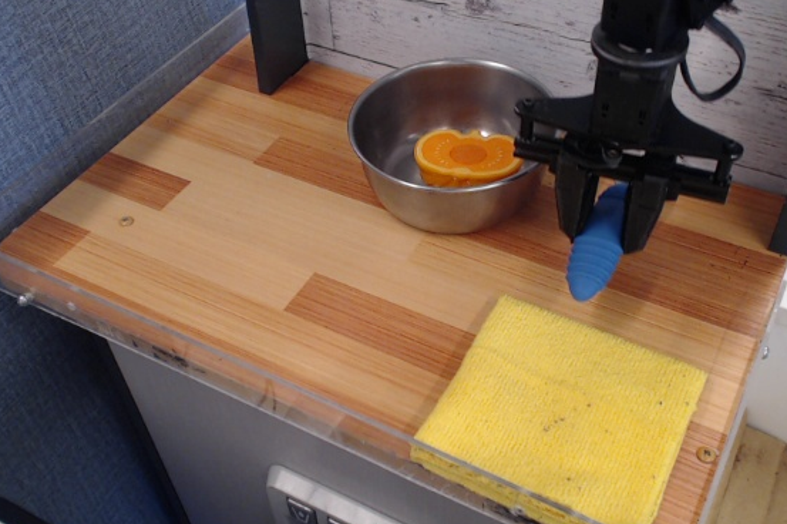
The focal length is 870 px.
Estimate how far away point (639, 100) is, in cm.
36.9
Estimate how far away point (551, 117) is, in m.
0.400
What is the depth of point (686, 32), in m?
0.362
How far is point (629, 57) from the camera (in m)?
0.353
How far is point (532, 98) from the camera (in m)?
0.411
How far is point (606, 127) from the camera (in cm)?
38.5
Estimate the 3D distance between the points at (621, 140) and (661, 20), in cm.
6.3
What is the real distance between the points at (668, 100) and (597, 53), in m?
0.065
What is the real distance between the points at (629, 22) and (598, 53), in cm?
1.8
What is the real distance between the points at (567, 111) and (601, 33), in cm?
4.9
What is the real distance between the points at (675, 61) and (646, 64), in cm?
1.3
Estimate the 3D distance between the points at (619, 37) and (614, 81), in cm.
2.0
